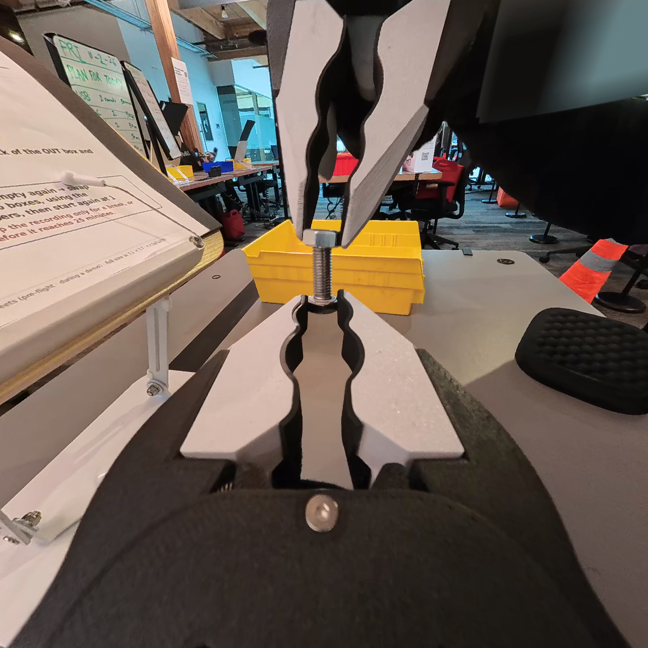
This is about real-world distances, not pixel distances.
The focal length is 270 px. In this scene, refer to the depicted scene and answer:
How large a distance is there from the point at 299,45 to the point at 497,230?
3.835 m

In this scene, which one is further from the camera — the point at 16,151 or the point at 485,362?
the point at 485,362

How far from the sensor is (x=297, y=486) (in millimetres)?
229

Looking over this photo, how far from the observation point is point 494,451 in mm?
63

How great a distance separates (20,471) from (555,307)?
704 mm

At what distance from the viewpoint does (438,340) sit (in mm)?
387

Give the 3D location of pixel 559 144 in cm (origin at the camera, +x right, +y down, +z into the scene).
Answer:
(19.2, -14.6, 22.1)

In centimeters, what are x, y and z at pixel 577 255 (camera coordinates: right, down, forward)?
(226.2, -61.3, 242.5)

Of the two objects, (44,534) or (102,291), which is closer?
(102,291)

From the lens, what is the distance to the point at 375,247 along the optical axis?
1.902ft

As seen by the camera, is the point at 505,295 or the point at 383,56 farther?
the point at 505,295

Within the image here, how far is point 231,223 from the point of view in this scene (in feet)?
10.724

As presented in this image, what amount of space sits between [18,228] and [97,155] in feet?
0.367

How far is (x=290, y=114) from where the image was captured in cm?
12.3

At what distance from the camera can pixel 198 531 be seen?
47mm

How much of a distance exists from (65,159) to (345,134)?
0.690 feet

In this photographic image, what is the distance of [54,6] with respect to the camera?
416.4cm

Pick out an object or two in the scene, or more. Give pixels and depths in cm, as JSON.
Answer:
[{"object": "steel bolt", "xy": [321, 270], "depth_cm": 13.1}, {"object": "yellow bin", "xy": [368, 277], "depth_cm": 41.2}, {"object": "orange cone", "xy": [592, 270], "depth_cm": 119.5}, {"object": "grey table", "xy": [473, 315], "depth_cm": 43.5}, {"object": "tilted stand", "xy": [70, 210], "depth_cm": 18.3}, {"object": "nut", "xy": [321, 300], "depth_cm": 14.0}]
